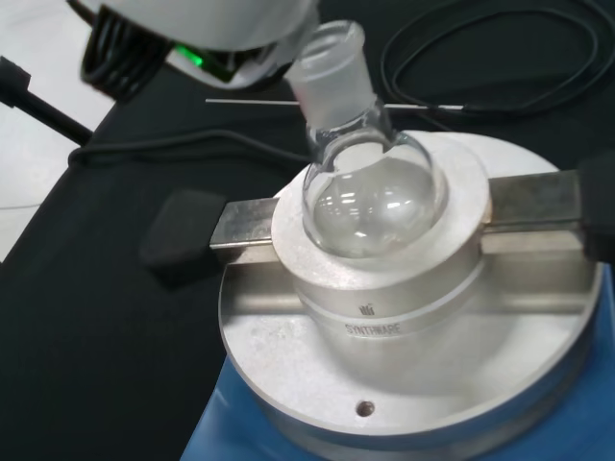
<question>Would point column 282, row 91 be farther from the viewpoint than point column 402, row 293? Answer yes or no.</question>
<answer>Yes.</answer>
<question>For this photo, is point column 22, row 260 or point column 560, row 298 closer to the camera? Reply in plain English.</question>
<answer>Of point column 22, row 260 and point column 560, row 298, the camera is closer to point column 560, row 298.</answer>
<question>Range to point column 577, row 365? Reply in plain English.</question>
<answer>The range from the camera to point column 577, row 365 is 0.197 m.</answer>
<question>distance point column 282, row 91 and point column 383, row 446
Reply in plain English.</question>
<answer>The estimated distance from point column 383, row 446 to point column 282, row 91 is 0.386 m.</answer>
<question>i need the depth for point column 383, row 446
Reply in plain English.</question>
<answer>The camera depth at point column 383, row 446 is 0.186 m.</answer>
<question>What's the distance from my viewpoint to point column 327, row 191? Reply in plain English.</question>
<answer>From where the picture was taken, point column 327, row 191 is about 0.195 m away.</answer>
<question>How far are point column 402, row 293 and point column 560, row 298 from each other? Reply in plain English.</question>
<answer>Going straight from point column 402, row 293 to point column 560, row 298 covers 0.052 m.</answer>
